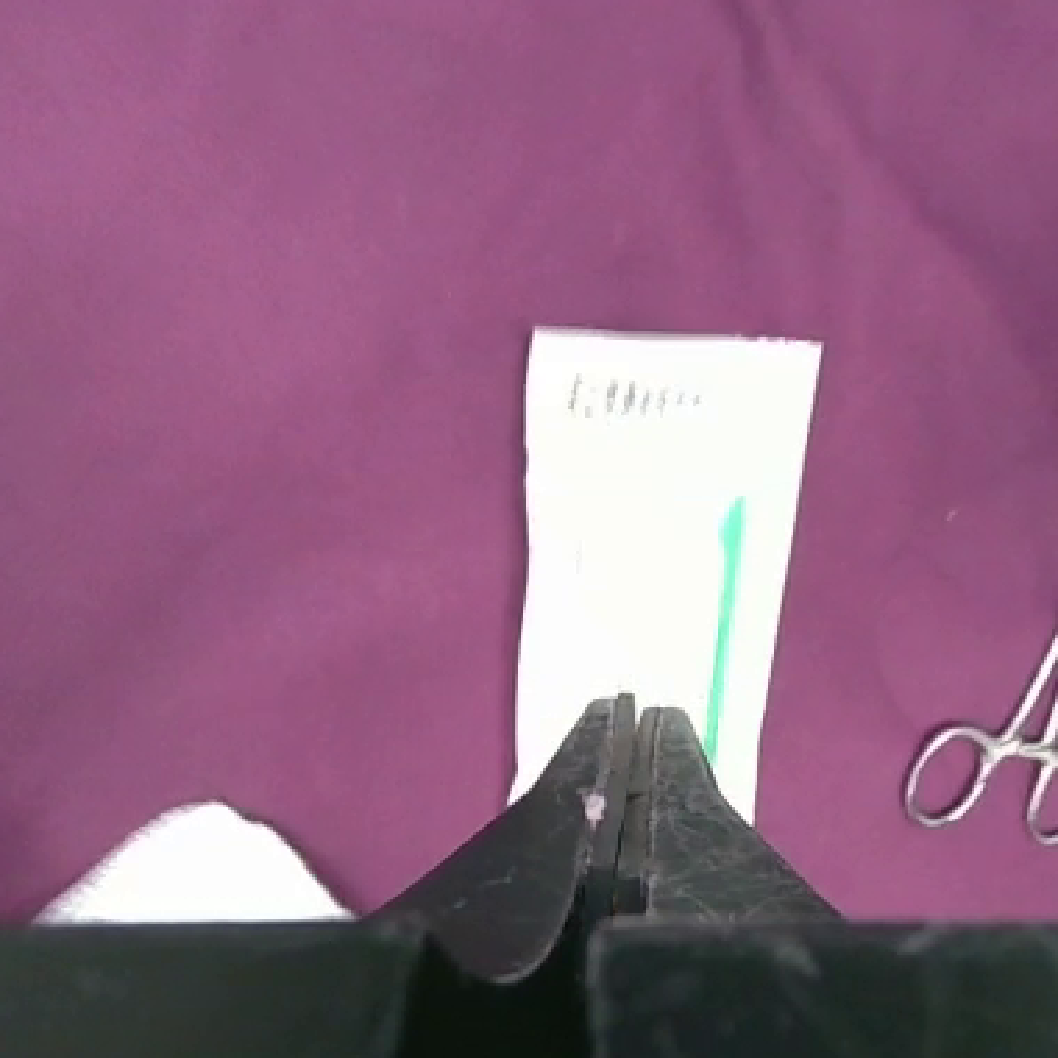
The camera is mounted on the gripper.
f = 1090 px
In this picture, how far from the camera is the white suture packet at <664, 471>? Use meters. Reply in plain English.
The depth is 0.226m.

